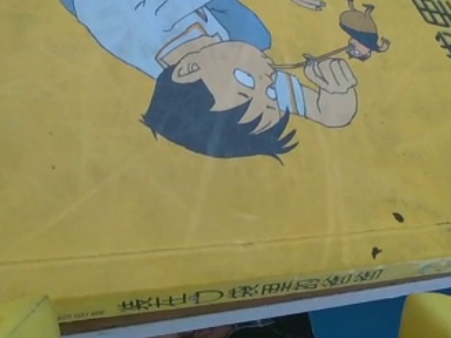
sideways offset the yellow book at pixel (359, 94) vs gripper
[millimetres] Roughly is fine. Just the number. Use signs: + is left.
Answer: -35
Checking: how far is the yellow book at pixel (359, 94) from my camera right now? [millimetres] Roughly is fine. Just the number.
Answer: 143
